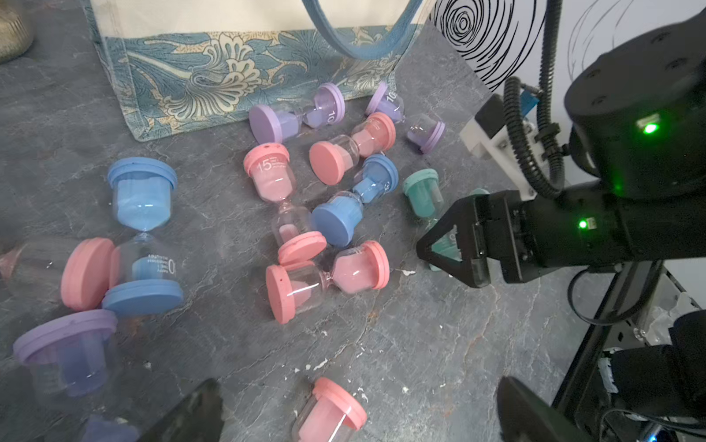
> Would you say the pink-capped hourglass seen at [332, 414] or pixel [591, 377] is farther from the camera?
pixel [591, 377]
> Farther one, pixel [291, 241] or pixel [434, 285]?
pixel [434, 285]
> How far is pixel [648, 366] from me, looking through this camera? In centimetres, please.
30.1
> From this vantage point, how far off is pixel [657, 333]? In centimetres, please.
41.8
